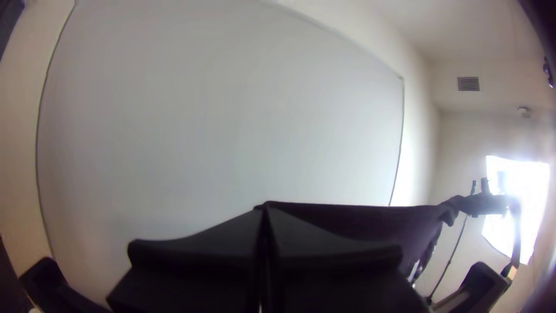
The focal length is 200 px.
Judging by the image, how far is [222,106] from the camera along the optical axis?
0.609m

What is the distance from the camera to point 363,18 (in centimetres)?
80.2

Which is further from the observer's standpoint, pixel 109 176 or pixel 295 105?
pixel 295 105

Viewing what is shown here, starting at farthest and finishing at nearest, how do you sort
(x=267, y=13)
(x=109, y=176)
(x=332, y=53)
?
(x=332, y=53) → (x=267, y=13) → (x=109, y=176)

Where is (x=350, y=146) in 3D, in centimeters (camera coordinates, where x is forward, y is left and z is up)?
(85.7, -39.8, 6.4)

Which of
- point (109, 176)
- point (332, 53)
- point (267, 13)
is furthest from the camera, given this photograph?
point (332, 53)

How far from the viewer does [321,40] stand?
716 mm

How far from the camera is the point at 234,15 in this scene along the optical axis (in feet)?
1.856

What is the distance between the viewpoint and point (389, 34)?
0.903m

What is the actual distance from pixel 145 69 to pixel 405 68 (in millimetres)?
1472

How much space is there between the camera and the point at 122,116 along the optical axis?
1.590 ft

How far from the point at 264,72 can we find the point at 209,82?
0.193 meters

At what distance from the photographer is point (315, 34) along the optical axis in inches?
27.64

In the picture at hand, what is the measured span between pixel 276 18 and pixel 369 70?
55.5 centimetres

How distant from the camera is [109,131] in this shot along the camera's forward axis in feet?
1.555

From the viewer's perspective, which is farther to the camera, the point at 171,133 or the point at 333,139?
the point at 333,139

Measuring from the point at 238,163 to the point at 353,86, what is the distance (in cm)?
63.0

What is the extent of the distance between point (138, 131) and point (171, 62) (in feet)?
0.777

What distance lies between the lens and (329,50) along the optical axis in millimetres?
740

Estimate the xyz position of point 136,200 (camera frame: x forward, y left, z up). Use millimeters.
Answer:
(541, 411, -129)

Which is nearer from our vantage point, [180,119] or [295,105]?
[180,119]

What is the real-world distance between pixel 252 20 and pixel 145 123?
1.682 feet

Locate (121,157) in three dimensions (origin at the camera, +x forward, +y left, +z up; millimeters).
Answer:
(504, 438, 7)
